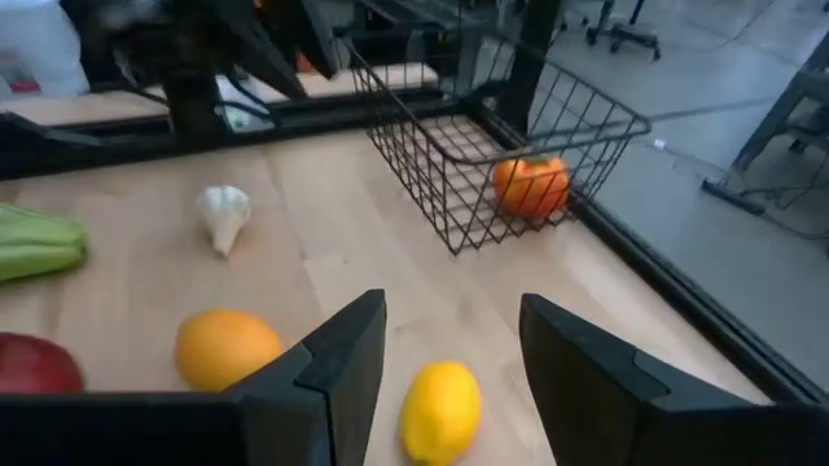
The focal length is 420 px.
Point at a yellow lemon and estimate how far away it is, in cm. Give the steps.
Location: (442, 405)
Opposite edges: (403, 406), (479, 419)
Span in the image = sqrt((479 - 403)**2 + (419 - 406)**2) = 77 px
True span ~ 4.8 cm
Depth = focal length * true span / span in the image = 420 * 4.8 / 77 = 26.2 cm
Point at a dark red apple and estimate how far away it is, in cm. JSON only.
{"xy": [39, 368], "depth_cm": 21.6}
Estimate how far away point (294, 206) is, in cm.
44.1
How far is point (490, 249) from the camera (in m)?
0.423
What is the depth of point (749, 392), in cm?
33.0
